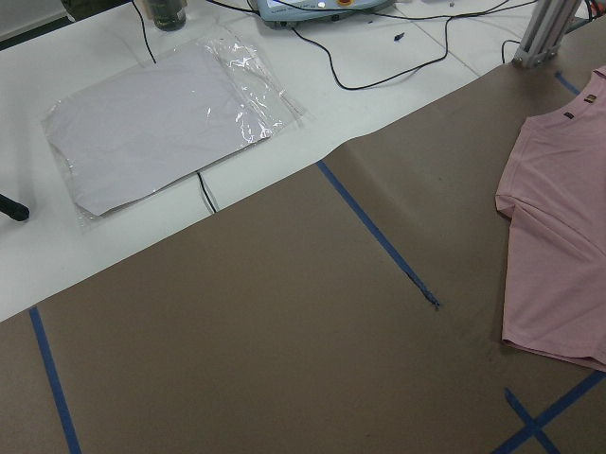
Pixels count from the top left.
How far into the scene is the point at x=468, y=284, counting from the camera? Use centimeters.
51.3 cm
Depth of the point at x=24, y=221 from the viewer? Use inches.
27.8 in
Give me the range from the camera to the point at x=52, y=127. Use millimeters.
809 mm
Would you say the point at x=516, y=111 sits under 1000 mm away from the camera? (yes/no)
yes
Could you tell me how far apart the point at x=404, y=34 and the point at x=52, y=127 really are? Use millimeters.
707 mm
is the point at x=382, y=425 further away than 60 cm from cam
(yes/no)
no
